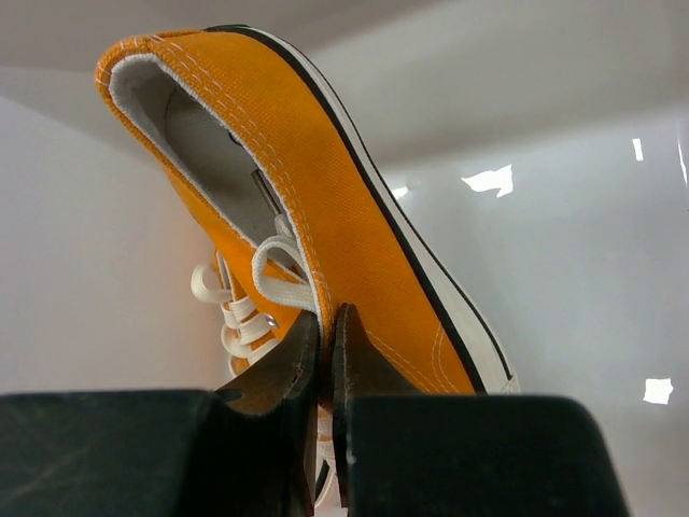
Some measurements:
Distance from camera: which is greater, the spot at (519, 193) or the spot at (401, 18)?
the spot at (519, 193)

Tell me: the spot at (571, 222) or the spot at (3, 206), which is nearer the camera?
the spot at (3, 206)

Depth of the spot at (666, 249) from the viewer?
274 millimeters

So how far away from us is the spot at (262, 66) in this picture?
122 millimeters

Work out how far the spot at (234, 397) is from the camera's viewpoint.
72 millimeters

